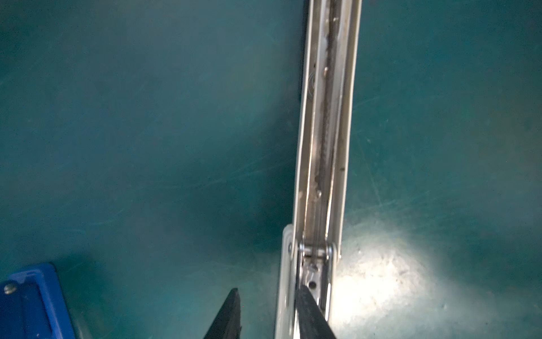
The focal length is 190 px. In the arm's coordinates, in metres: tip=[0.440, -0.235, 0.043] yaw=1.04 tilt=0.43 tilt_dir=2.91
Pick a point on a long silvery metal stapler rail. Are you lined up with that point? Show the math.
Long silvery metal stapler rail: at (311, 238)
Where the gripper would land: (272, 260)
Gap right in the picture ≈ 0.023 m
Gap up in the picture ≈ 0.019 m
Picture right, in the arm's axes = (cos(yaw), sin(yaw)) = (cos(1.04), sin(1.04)) = (0.506, 0.862)
Picture up, in the arm's axes = (-sin(yaw), cos(yaw)) = (-0.862, 0.506)
Move = gap right × picture right + gap up × picture up = 0.023 × (0.506, 0.862) + 0.019 × (-0.862, 0.506) = (-0.005, 0.029) m
Target = tip + move = (0.440, -0.235) + (-0.005, 0.029) = (0.435, -0.206) m
Distance to move = √((-0.005)² + 0.029²) = 0.029 m
Lined up (within 0.02 m)? 0.029 ≥ 0.02, so no
